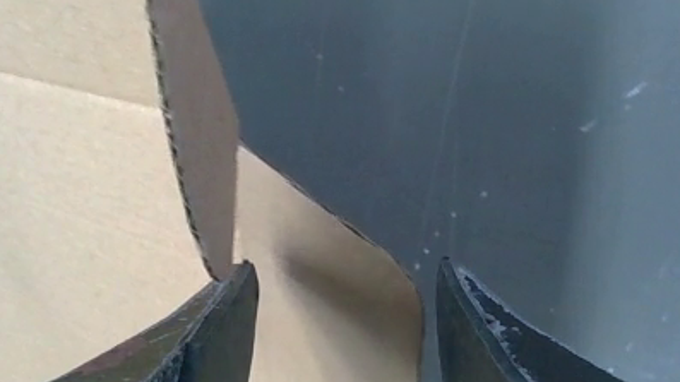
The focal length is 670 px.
(1) How much farther forward along the approach axis is the box near x=17, y=214 than the fingertips?
Solution: ~4.9cm
(2) Which direction and how far sideways to align the fingertips with the box near x=17, y=214?
Solution: left 10.5cm
